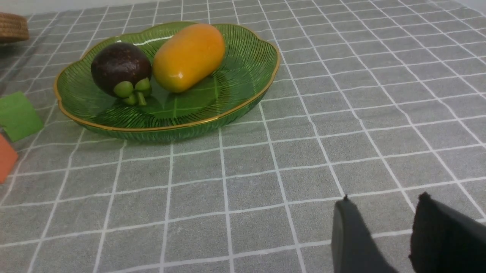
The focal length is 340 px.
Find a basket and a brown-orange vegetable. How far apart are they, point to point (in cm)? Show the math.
Basket: at (14, 27), depth ≈ 47.6 cm
Brown-orange vegetable: at (188, 58), depth ≈ 38.6 cm
Gap in the image plane ≈ 26.5 cm
Depth gap = 47.6 - 38.6 = 9.0 cm
Straight-line distance = √(gap in the image plane² + depth gap²) = √(26.5² + 9.0²) = 28.0 cm
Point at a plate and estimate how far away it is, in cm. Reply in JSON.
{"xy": [179, 116], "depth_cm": 38.1}
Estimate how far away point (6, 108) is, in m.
0.351
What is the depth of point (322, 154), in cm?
32.2
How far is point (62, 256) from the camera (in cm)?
25.5
